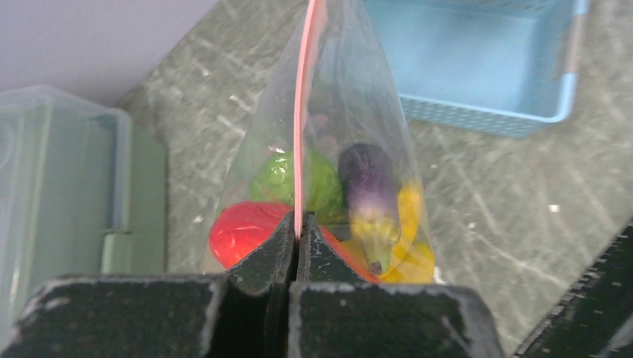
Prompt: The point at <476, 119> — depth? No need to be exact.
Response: 41 cm.

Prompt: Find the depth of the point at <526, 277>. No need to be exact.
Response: 41 cm.

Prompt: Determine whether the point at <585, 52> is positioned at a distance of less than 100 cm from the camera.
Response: Yes.

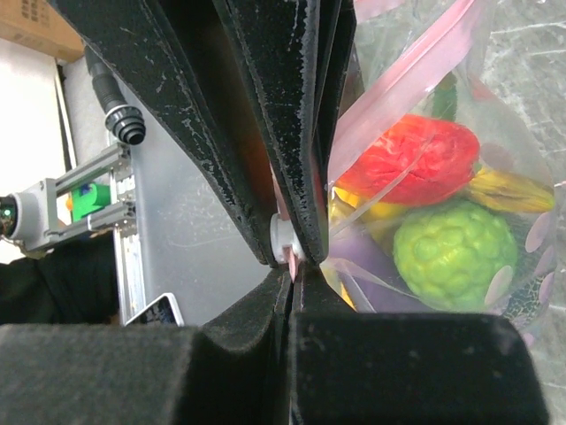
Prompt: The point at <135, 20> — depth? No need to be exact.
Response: 7 cm.

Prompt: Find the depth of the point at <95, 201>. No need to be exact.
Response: 88 cm.

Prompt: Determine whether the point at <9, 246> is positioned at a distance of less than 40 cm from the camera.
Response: No.

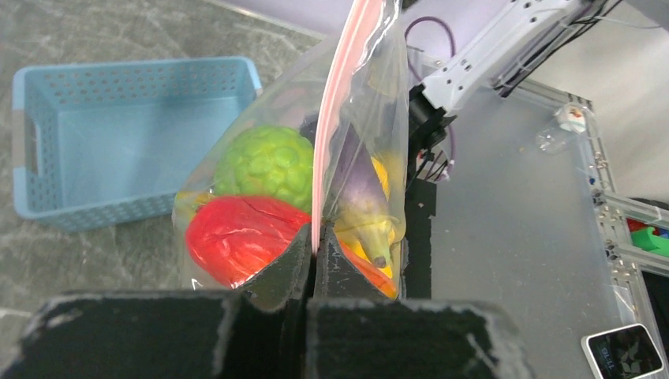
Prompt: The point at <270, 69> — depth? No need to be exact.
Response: 64 cm.

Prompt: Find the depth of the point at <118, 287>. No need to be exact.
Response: 42 cm.

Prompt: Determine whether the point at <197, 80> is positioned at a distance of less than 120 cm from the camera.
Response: Yes.

